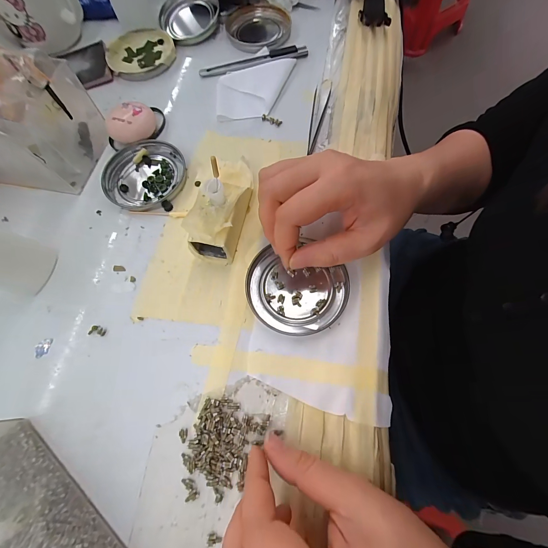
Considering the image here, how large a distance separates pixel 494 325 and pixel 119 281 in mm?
289

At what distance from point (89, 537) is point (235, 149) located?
12.34 inches

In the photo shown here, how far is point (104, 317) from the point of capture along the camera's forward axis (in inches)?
8.77

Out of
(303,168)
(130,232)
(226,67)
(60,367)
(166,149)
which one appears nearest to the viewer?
(303,168)

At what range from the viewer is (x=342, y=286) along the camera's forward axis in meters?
0.217

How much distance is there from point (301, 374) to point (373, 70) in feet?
1.065

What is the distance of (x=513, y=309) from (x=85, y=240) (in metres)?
0.345

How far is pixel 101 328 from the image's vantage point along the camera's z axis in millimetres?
220

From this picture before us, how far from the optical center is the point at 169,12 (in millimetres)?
350

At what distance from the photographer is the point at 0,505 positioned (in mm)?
178

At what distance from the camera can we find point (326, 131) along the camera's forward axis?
27.8cm

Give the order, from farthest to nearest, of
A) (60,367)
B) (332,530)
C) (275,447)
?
(60,367), (275,447), (332,530)

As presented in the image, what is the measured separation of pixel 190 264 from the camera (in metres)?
0.236

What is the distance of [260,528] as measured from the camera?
0.122m

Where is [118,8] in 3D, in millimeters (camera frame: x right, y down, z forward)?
(-190, -323, 334)

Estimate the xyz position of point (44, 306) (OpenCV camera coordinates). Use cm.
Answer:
(-19.2, 2.7, 23.0)

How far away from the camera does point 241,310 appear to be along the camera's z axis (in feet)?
0.719

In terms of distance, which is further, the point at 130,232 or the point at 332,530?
the point at 130,232

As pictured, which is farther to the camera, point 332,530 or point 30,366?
point 30,366

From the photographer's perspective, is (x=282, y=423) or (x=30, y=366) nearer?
(x=282, y=423)

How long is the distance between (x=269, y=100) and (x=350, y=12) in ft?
0.581

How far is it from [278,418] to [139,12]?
1.582 ft

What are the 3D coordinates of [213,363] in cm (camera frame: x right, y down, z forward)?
(-4.6, 6.8, 20.8)
